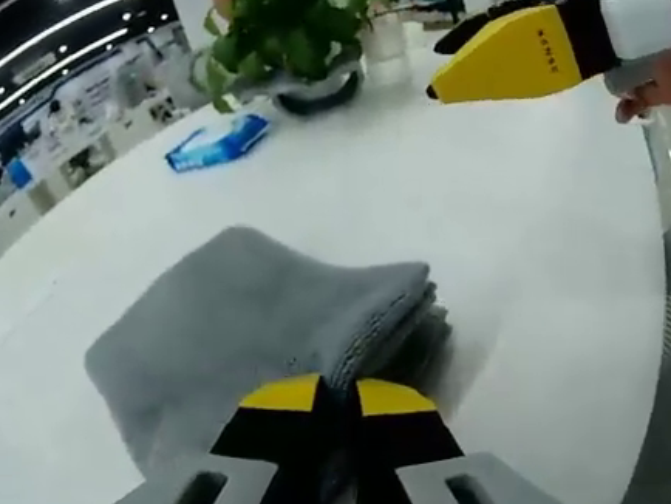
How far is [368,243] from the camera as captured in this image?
257 mm

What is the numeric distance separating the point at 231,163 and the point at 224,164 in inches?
0.45

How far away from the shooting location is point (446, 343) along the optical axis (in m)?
0.17

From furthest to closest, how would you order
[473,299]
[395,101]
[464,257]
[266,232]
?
[395,101] > [266,232] > [464,257] > [473,299]

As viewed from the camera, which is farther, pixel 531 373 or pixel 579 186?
pixel 579 186

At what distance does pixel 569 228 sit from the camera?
20.9 cm

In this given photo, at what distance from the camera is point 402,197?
294 millimetres

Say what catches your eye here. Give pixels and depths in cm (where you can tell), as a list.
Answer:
- white table (535,221): 22.5 cm
- grey folded towel (272,308)

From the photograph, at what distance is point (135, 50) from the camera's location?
4106mm

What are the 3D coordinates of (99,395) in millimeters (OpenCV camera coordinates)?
(-189, 118, 196)

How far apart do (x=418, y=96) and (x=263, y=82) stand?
263mm

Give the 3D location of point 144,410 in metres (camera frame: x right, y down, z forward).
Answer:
(-0.105, 0.089, 0.145)

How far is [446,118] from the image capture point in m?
0.41

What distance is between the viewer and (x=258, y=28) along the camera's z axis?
43.1cm

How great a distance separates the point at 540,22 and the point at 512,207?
197 millimetres

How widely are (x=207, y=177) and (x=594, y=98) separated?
65.9 centimetres

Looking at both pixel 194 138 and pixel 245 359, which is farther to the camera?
pixel 194 138

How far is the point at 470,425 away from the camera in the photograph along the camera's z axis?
136mm
